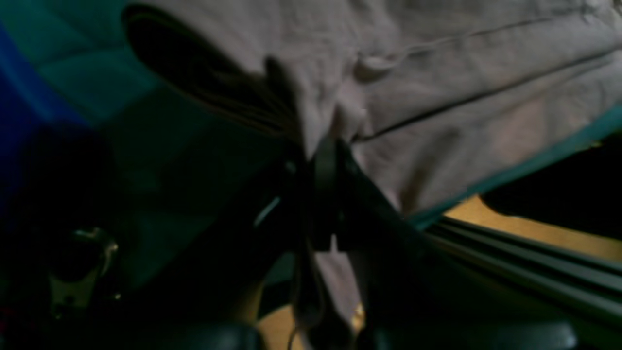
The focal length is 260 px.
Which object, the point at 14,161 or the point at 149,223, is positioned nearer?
the point at 14,161

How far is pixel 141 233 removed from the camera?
16.5cm

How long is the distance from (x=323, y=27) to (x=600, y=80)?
0.279 m

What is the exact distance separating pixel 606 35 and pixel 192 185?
0.387m

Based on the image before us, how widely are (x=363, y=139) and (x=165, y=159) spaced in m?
0.131

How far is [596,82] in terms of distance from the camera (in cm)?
24.7

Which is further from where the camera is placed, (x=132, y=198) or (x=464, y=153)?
(x=464, y=153)

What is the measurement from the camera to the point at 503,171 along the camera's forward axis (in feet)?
0.730

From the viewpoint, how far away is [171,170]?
0.166 meters

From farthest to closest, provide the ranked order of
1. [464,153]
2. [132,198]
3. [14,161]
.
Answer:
1. [464,153]
2. [132,198]
3. [14,161]

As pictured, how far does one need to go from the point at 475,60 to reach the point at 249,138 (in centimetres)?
18.4

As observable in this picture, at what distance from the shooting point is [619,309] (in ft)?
0.607

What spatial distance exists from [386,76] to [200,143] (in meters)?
0.135

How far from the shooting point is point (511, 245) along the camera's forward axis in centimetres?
27.6

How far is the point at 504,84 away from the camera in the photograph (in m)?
0.213

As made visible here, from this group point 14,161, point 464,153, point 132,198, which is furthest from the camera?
point 464,153

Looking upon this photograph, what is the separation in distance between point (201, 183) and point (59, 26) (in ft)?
0.369

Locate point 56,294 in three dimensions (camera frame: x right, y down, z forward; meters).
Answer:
(-0.152, 0.069, 0.152)

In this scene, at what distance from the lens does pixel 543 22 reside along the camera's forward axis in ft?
0.741

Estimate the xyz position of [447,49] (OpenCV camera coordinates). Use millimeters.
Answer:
(100, -97, 200)

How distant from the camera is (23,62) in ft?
0.390

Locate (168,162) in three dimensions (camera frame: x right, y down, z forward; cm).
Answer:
(-9.2, -1.0, 16.5)
